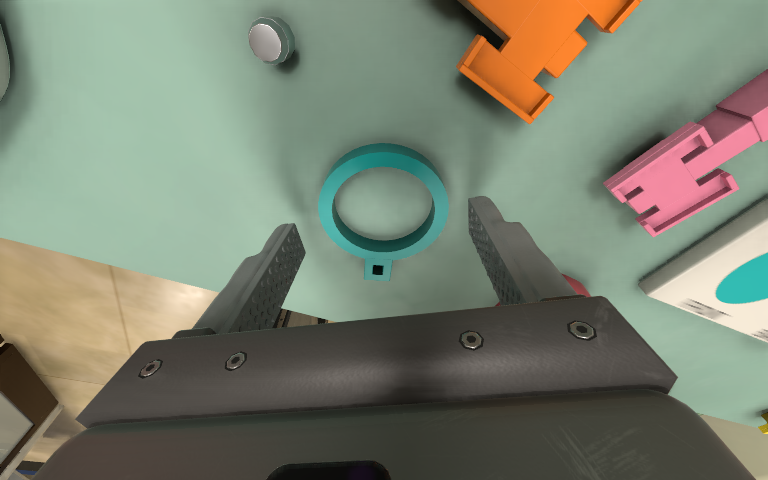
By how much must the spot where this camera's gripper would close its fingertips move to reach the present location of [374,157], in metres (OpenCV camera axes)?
(-0.004, -0.034, -0.011)

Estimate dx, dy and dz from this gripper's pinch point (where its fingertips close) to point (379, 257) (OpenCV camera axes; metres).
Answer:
(-0.002, 0.018, 0.032)

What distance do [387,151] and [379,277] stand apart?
8.8cm

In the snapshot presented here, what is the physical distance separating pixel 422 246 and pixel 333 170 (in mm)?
70

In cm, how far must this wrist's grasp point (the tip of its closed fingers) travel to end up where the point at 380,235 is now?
3.6

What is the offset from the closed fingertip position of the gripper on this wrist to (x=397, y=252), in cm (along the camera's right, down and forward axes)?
(1.0, 1.5, 2.9)

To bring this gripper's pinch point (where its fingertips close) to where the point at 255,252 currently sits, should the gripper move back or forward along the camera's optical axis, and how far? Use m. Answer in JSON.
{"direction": "forward", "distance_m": 0.045}

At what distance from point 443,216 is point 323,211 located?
0.222 ft

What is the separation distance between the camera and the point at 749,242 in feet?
0.566

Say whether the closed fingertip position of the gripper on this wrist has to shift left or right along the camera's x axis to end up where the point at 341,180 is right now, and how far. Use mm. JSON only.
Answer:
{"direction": "left", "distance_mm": 21}

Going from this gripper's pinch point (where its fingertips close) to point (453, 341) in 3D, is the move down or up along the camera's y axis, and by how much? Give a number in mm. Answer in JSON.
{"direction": "down", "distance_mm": 27}

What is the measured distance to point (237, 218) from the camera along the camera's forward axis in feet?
0.589

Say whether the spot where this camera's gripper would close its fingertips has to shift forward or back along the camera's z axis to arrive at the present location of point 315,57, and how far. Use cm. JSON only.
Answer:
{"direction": "back", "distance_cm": 2.8}

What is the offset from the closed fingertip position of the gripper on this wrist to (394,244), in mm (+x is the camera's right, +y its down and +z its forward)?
(8, 10, 33)

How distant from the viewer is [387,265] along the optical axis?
7.43 inches

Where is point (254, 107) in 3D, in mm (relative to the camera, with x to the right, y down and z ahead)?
(-62, -63, 138)

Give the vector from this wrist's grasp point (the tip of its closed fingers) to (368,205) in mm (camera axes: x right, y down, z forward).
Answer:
(-8, -14, 21)

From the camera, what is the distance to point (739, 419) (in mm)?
392

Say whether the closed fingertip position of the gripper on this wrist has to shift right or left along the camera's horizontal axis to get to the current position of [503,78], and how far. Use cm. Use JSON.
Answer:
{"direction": "right", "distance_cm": 4.8}

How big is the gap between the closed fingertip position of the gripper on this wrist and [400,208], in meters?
0.027
